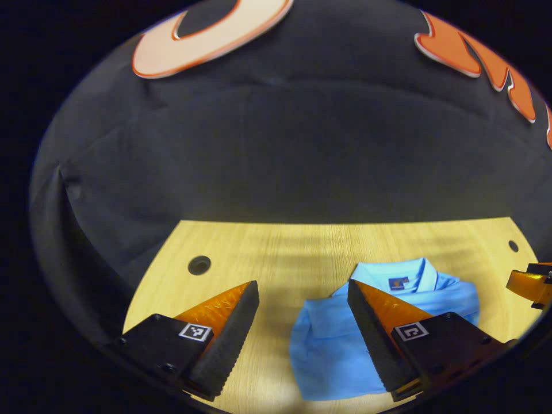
Q: How far is the surface at column 417, row 328 from me, looking through this camera, in cm? A rough figure will do. Return JSON.
A: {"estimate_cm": 5}
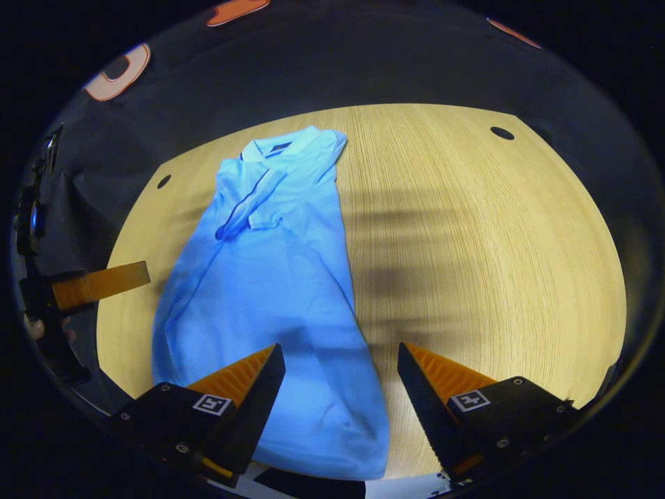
Q: How far is the surface at column 217, row 147 from me, looking through this camera, in cm? A rough figure will do. Return JSON.
A: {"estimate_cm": 46}
